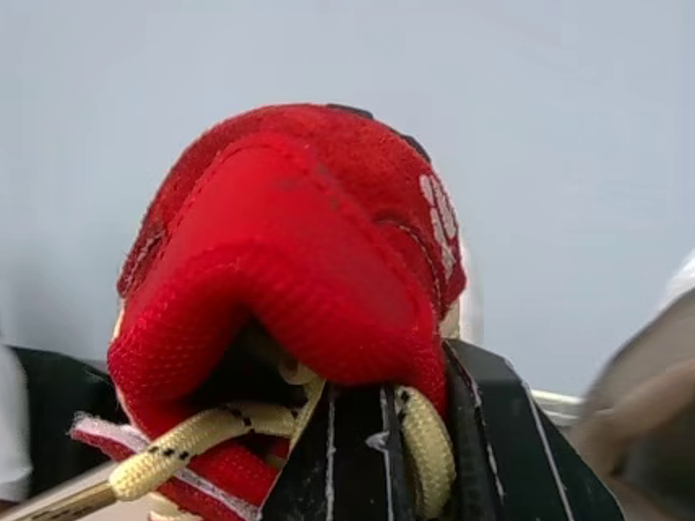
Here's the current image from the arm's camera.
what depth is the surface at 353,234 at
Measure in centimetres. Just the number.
8
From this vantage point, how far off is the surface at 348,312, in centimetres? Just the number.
7
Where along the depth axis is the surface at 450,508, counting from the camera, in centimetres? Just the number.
7
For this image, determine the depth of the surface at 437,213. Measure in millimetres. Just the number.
101
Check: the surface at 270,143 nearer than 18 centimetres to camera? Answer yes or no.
yes
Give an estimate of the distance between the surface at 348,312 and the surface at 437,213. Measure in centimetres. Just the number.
4
